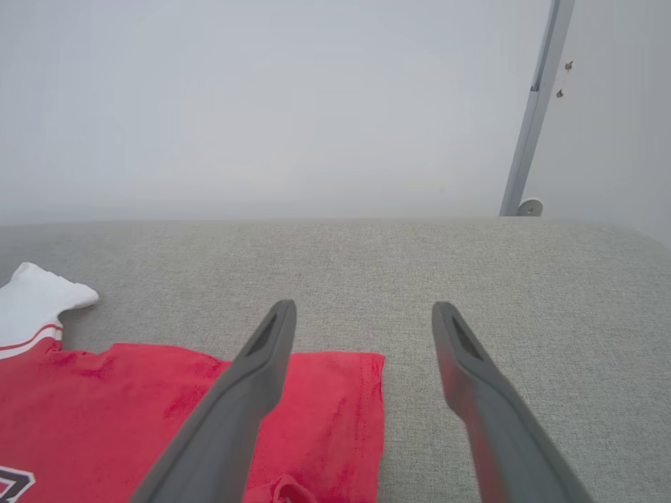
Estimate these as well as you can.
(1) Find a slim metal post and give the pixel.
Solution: column 537, row 111
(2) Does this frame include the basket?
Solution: no
